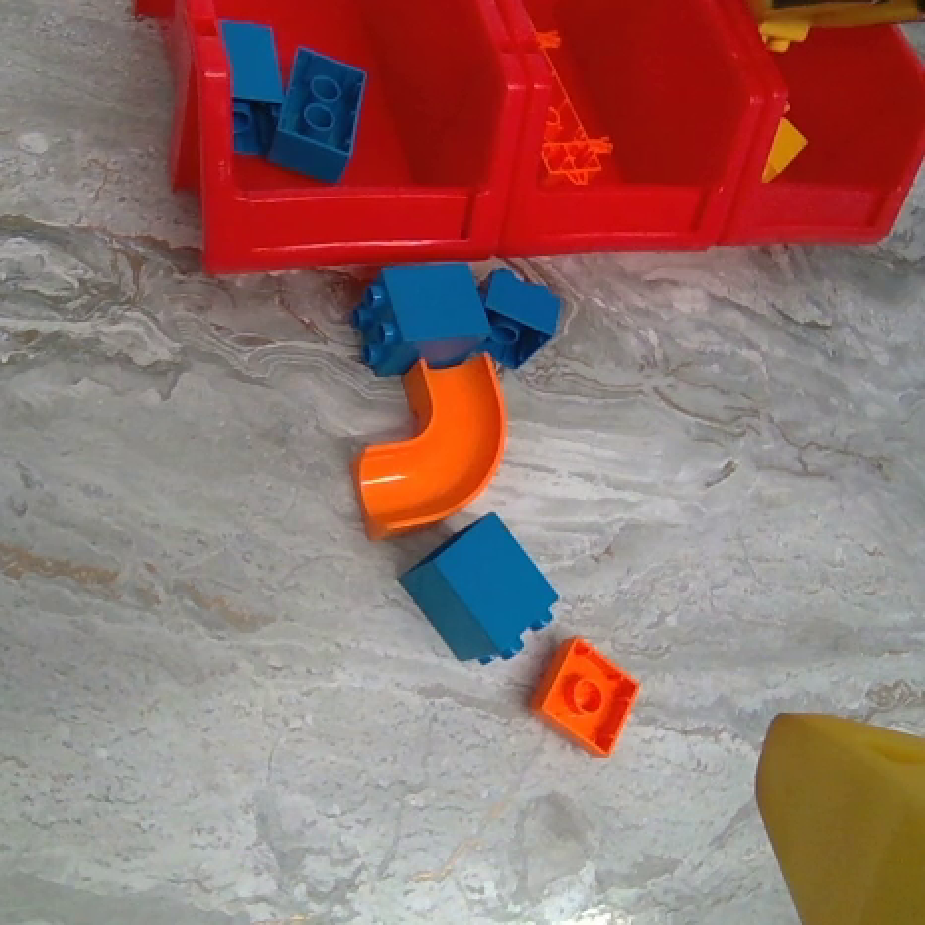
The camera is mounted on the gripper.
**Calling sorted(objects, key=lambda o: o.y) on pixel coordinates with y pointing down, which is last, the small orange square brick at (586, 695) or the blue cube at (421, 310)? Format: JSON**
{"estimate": "the small orange square brick"}

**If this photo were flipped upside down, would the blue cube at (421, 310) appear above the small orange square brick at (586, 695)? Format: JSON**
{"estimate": "no"}

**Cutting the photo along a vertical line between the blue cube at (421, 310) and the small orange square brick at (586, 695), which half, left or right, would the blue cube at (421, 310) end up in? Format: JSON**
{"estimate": "left"}

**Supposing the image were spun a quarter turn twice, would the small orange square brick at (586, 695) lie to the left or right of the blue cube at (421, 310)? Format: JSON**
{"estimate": "left"}

